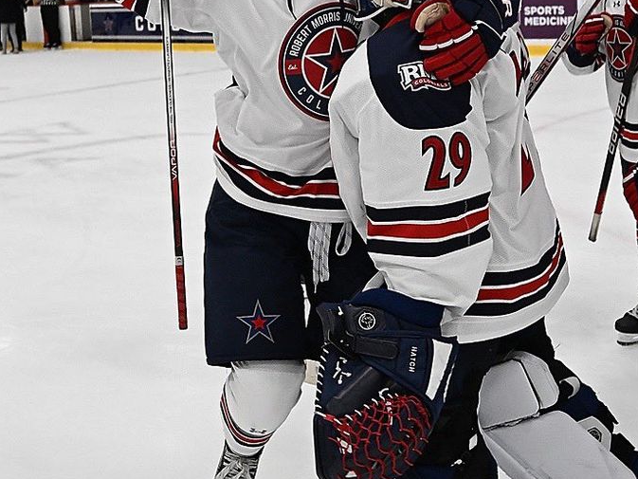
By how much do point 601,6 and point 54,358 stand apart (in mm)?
2141

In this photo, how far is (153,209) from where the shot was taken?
5.55 m

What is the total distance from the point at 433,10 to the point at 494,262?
480mm

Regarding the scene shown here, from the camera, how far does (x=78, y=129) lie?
826cm

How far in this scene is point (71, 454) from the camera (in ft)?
9.39

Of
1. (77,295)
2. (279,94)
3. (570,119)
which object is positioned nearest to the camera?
(279,94)

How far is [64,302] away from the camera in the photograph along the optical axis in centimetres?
413

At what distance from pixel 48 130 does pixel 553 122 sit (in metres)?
3.95

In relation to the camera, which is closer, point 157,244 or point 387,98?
point 387,98

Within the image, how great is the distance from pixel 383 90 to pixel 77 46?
1615cm

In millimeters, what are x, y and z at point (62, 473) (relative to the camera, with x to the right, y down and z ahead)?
(-653, 591, 2763)

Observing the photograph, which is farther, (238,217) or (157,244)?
(157,244)

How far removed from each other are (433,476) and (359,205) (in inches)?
19.1

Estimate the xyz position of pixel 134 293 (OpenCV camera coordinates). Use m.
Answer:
(-0.73, 0.20, 4.19)

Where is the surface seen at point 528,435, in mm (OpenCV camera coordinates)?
(371, 342, 1843)

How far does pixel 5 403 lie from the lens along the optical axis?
3.23 m

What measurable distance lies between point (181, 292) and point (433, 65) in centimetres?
148

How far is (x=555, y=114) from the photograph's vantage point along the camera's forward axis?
7.87 meters

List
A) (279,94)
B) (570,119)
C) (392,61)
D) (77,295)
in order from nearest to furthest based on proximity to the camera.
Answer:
(392,61)
(279,94)
(77,295)
(570,119)

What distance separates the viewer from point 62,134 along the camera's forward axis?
8.07 metres

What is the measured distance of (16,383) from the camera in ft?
11.1

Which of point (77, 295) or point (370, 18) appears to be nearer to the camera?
point (370, 18)

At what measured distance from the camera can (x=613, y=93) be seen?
344 centimetres
